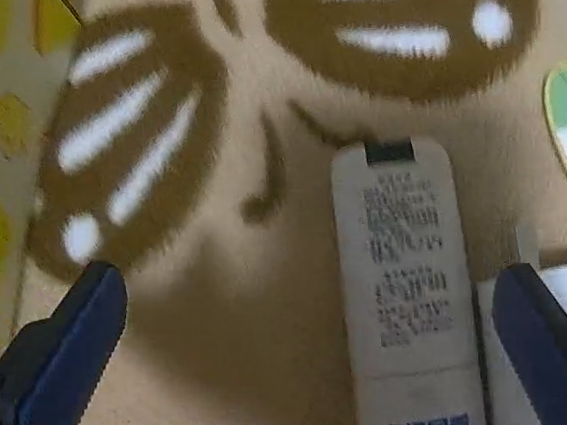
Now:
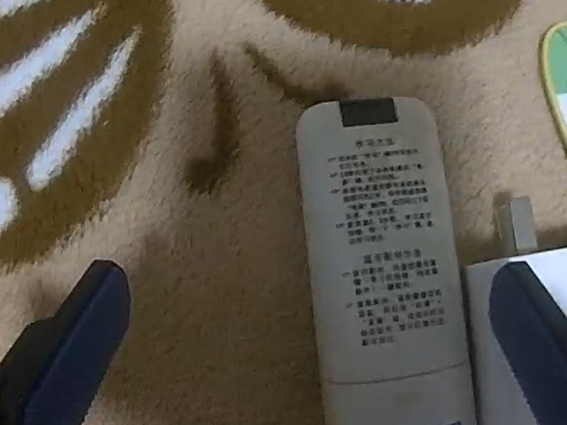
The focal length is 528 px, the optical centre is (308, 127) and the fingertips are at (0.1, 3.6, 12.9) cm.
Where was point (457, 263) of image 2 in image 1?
[468, 279]
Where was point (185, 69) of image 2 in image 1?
[238, 121]
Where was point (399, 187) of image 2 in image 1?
[414, 215]
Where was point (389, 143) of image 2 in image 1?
[406, 178]
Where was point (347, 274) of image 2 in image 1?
[370, 288]
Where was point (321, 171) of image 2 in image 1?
[349, 203]
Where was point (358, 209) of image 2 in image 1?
[380, 235]
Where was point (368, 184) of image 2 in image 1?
[388, 213]
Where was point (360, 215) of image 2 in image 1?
[381, 239]
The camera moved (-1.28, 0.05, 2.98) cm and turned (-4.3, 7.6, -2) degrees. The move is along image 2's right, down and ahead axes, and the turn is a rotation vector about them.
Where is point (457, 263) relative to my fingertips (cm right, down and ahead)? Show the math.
Match in image 1: (468, 279)
Lens distortion: large, but it mostly cancels out here
Corrected for the turn = (468, 279) rotated by (4.3, -7.6, 2) degrees = (387, 237)
Disparity in x = 387 - 457 = -70 px
Pixels from centre = 387 - 308 = 79 px
Depth = (focal length * move right - pixels from centre * move ahead) / disparity = (528 * (-1.28) - 79 * 2.98) / (-70) = (-675.84 - 235.42) / (-70) = -911.26 / (-70) = 13.0 cm
Right of the camera ≈ 3.9 cm
Down from the camera ≈ 3.5 cm
Offset = (right, down, depth) - fingertips = (3.9, 3.5, 13.0) - (0.1, 3.6, 12.9) = (3.8, -0.1, 0.1) cm
Between the fingers? maybe
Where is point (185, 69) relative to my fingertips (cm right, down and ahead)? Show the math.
Match in image 1: (238, 121)
Lens distortion: too large to triangulate
Depth by eye ≈ 16.0 cm
Right of the camera = (x - centre x) * depth / focal length = (185 - 308) * 16.0 / 528 = -3.7 cm
Down from the camera = (y - centre y) * depth / focal length = (69 - 127) * 16.0 / 528 = -1.8 cm
Offset = (right, down, depth) - fingertips = (-3.7, -1.8, 16.0) - (0.1, 3.6, 12.9) = (-3.8, -5.4, 3.1) cm
Between the fingers? no
